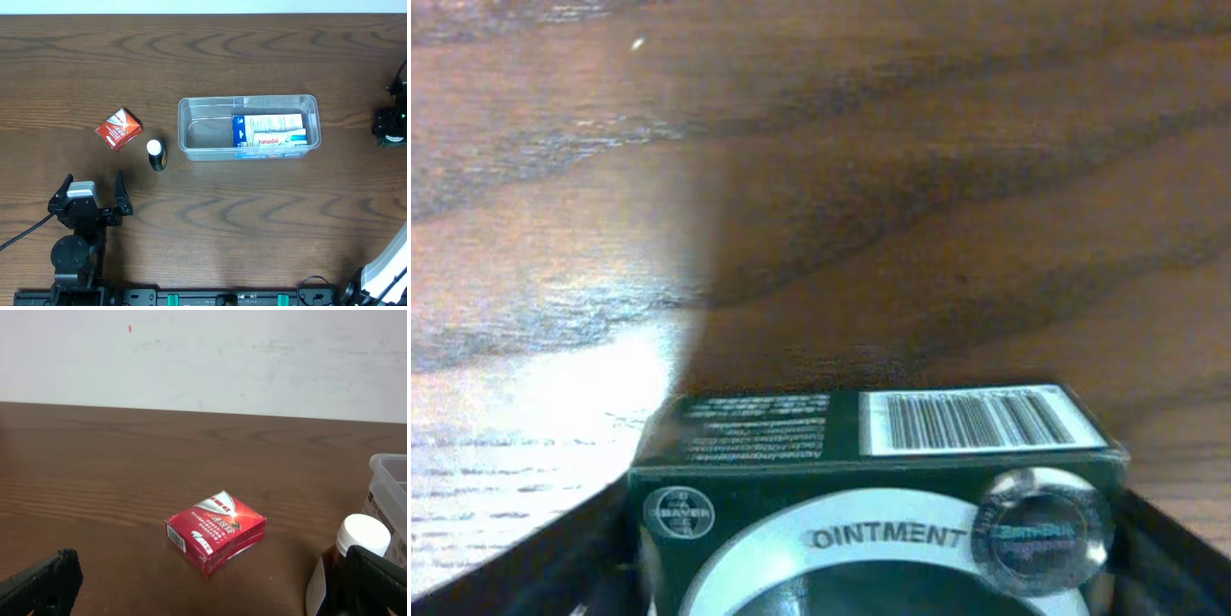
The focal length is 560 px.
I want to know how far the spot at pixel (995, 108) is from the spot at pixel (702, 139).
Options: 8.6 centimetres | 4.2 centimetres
4.2 centimetres

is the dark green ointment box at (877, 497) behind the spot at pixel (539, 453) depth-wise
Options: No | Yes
No

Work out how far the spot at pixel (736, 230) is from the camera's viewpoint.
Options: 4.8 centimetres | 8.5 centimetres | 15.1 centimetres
8.5 centimetres

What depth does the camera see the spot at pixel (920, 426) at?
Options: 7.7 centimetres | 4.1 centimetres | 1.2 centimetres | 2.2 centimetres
7.7 centimetres

